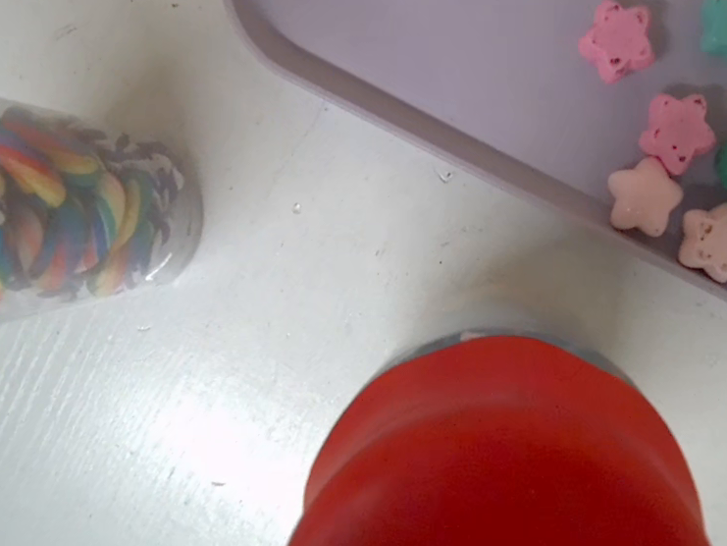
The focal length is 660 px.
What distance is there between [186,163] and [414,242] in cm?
8.4

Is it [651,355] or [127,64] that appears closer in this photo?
[651,355]

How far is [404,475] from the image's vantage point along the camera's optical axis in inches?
3.56

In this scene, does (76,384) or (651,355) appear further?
(76,384)

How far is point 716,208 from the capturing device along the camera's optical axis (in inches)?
7.80

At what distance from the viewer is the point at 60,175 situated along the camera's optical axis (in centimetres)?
17.9

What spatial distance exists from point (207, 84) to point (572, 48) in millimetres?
126

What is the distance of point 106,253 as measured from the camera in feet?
0.650

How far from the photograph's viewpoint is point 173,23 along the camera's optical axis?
0.241 meters

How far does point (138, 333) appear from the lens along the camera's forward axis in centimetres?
25.3

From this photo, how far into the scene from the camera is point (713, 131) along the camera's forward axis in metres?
0.201

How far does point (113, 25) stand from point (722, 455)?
9.98 inches

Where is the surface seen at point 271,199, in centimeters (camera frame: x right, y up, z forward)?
(-3.0, 2.4, 23.9)

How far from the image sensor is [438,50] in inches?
8.68

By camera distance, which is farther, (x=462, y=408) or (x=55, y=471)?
(x=55, y=471)

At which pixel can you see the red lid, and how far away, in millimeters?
(488, 467), 88 millimeters

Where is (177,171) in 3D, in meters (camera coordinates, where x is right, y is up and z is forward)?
(-0.060, 0.032, 0.237)

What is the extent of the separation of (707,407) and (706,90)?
100 millimetres
